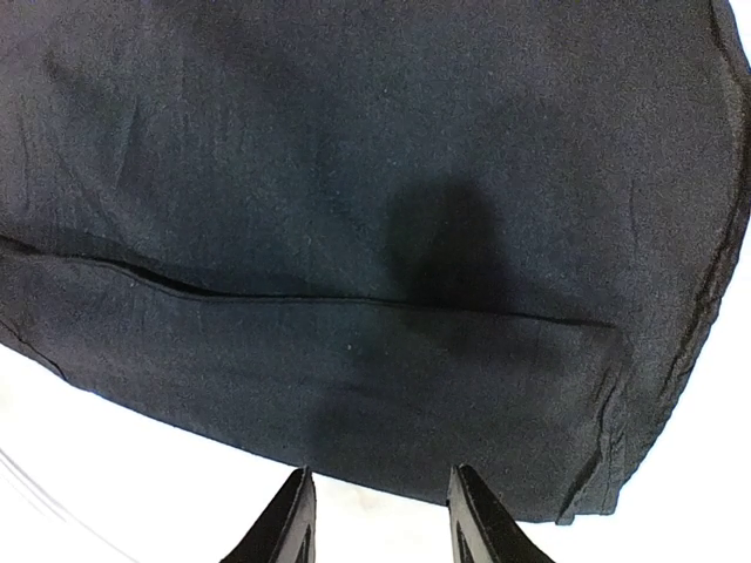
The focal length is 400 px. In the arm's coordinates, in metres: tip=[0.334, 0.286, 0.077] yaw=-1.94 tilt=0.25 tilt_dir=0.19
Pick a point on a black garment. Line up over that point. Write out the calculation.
Black garment: at (373, 243)
Spot straight below the gripper: (400, 382)
Error right in the picture ≈ -0.009 m
Error up in the picture ≈ 0.053 m
Picture right, in the arm's axes = (cos(yaw), sin(yaw)) = (cos(-1.94), sin(-1.94)) = (-0.361, -0.933)
Picture up, in the arm's axes = (-sin(yaw), cos(yaw)) = (0.933, -0.361)
Move = error right * picture right + error up * picture up = -0.009 * (-0.361, -0.933) + 0.053 * (0.933, -0.361) = (0.053, -0.011) m
New position = tip + move = (0.334, 0.286) + (0.053, -0.011) = (0.387, 0.275) m
Distance to move = sqrt(0.053^2 + (-0.011)^2) = 0.054 m
Lined up already (within 0.02 m)? 0.054 >= 0.02, so no
